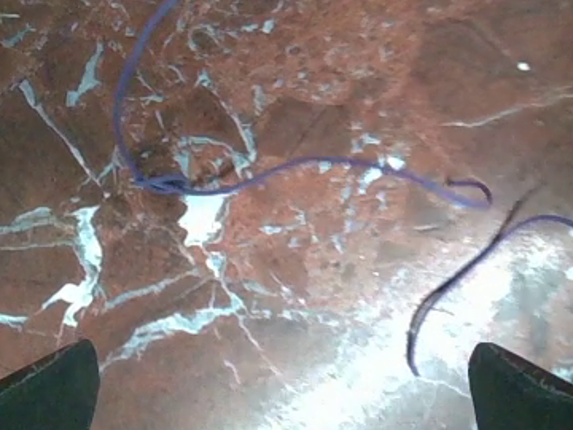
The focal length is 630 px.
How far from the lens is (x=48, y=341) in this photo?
0.21 metres

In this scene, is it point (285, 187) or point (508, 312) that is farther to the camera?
point (508, 312)

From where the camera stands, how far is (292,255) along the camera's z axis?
0.732ft

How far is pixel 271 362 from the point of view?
0.23 meters

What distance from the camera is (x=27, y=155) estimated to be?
7.93 inches

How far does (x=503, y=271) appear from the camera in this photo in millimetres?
240

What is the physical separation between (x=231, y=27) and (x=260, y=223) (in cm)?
6.5

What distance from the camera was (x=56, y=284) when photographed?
0.688ft

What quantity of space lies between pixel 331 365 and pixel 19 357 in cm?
11.2

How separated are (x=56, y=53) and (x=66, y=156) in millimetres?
32

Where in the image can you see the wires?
(317, 163)

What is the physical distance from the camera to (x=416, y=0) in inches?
8.49

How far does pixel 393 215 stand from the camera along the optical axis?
0.747 feet

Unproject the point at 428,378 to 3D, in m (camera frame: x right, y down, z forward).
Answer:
(0.056, 0.065, 0.242)

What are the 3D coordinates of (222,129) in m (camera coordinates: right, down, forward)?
(-0.022, -0.028, 0.211)

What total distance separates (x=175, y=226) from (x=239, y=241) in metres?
0.02

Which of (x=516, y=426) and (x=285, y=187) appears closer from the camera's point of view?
(x=516, y=426)

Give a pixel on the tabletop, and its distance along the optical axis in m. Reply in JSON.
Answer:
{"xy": [13, 343], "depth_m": 0.210}
